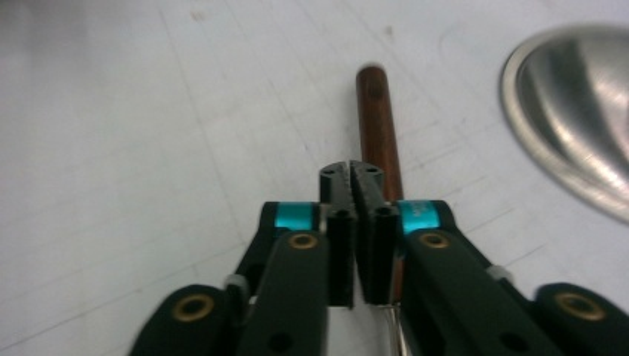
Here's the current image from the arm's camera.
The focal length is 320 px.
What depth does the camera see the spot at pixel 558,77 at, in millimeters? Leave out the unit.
180
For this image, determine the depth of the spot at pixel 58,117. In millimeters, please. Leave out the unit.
191
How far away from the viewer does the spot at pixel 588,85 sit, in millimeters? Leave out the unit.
174
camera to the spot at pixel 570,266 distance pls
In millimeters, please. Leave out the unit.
134
